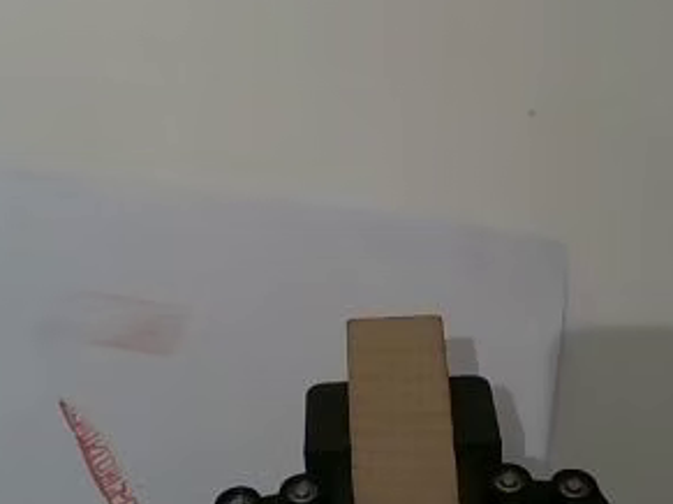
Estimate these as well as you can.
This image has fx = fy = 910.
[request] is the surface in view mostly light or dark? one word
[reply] Light
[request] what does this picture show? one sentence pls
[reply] A wrist or gripper camera view of a flat piece of wood between black parts, over white paper with red marks on a pale surface.
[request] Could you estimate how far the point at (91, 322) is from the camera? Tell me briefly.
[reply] It's 24.3 centimetres away.
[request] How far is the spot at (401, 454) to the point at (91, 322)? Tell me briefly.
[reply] Around 12.0 centimetres, point to point.
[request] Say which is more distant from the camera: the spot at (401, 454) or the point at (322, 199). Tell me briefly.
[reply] The point at (322, 199) lies farther out.
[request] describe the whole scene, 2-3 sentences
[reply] A sheet of white paper lies on a pale, plain surface, with a faint reddish smudge and part of a brighter red patterned shape at the lower left. A flat piece of light wood sticks up from the bottom edge between black mechanical parts with visible screws. The lighting is dim and there are soft shadows on the right.
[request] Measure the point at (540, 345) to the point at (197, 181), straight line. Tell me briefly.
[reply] My estimate is 10.1 centimetres.
